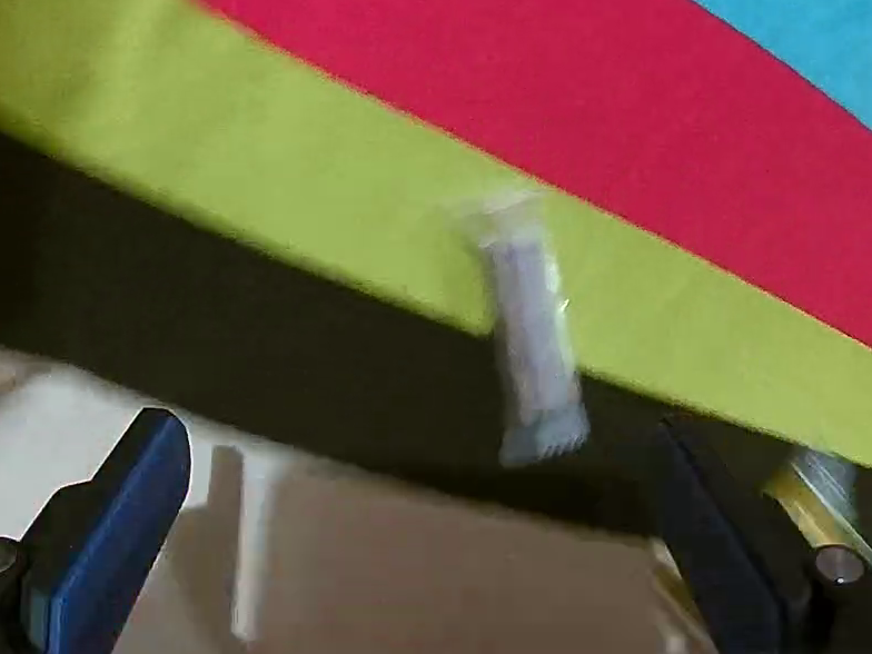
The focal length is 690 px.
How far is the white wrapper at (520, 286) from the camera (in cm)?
15.7
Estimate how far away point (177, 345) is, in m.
0.125
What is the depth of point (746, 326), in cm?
16.8
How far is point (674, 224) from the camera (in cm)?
16.6
